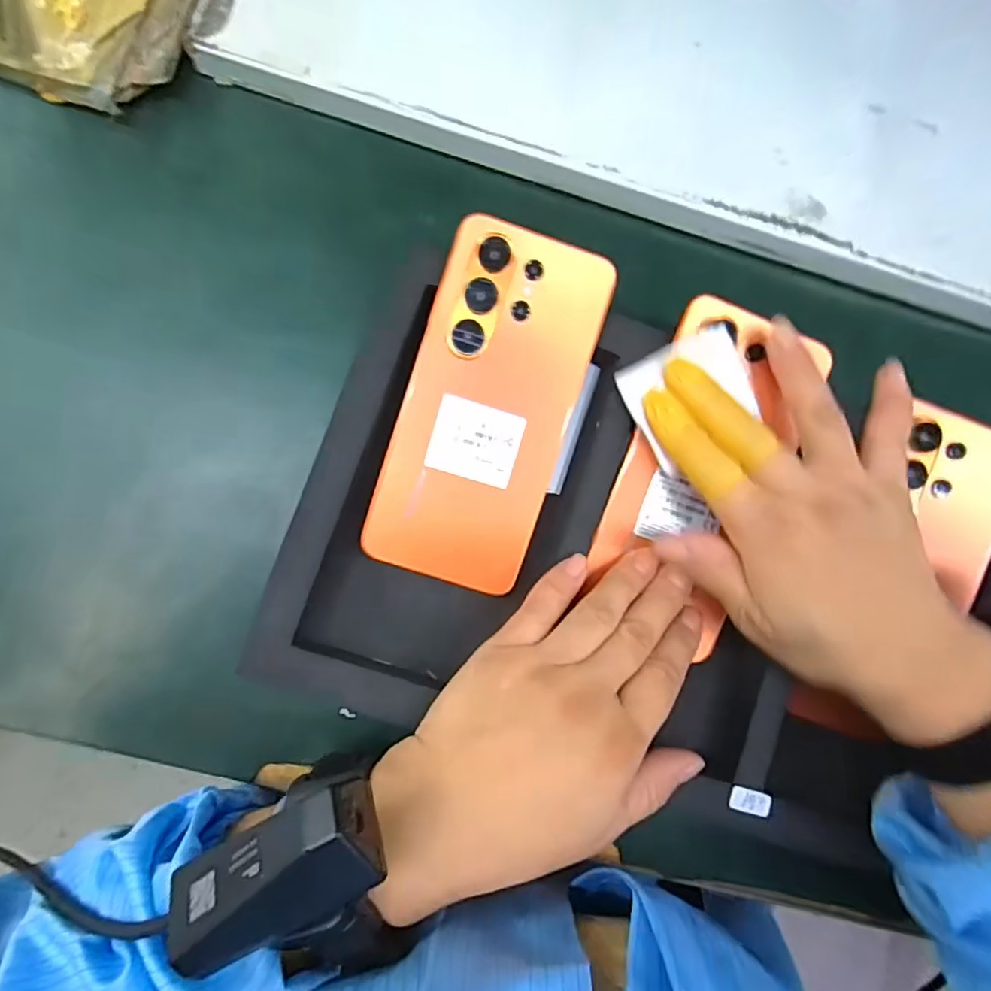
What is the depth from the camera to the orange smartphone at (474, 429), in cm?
27.3
